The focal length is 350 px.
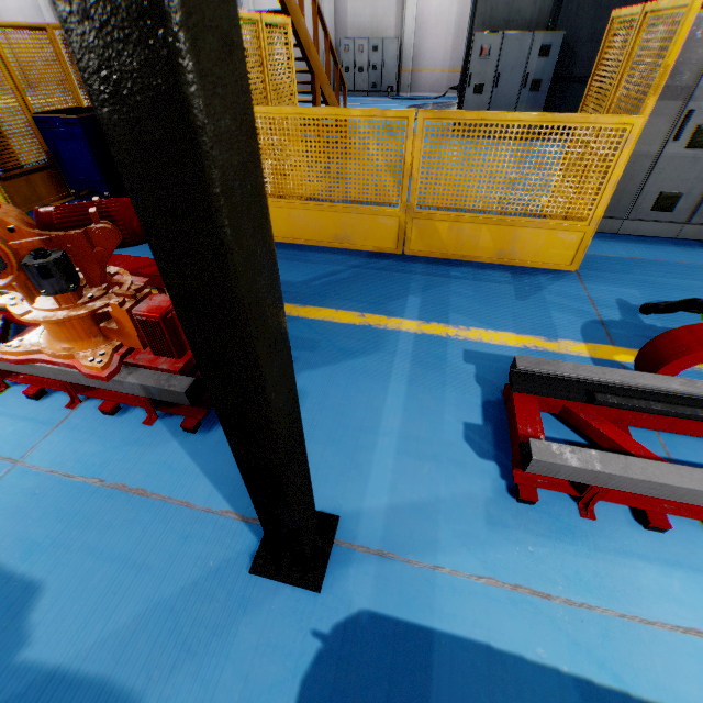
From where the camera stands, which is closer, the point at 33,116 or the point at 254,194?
the point at 254,194

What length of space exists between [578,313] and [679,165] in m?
2.65

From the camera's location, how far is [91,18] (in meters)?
0.47

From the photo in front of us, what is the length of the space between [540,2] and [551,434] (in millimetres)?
11459

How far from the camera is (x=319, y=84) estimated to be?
729 centimetres

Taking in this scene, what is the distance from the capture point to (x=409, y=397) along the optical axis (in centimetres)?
262

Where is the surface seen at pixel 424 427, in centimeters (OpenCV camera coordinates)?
(50, 52, 241)

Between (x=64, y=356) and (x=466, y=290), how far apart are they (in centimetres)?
349

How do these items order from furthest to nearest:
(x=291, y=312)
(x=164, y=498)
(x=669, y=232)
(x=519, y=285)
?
(x=669, y=232), (x=519, y=285), (x=291, y=312), (x=164, y=498)

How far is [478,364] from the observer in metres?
2.89

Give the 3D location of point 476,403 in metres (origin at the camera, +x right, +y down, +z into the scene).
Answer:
(0.91, 0.38, 2.57)

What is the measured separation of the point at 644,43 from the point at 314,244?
13.3 ft

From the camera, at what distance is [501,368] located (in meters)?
2.85

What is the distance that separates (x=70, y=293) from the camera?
6.93ft

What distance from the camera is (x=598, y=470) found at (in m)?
1.74

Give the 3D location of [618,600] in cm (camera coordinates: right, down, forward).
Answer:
(126, 117, 166)

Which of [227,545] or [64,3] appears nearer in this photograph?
[64,3]

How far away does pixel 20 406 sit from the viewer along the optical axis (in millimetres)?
2566

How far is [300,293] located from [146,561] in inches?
103

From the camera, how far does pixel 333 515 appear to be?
1942 millimetres

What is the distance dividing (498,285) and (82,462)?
394 cm

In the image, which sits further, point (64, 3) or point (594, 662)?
point (594, 662)

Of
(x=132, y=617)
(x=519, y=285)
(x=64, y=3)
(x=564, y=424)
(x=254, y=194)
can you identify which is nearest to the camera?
(x=64, y=3)
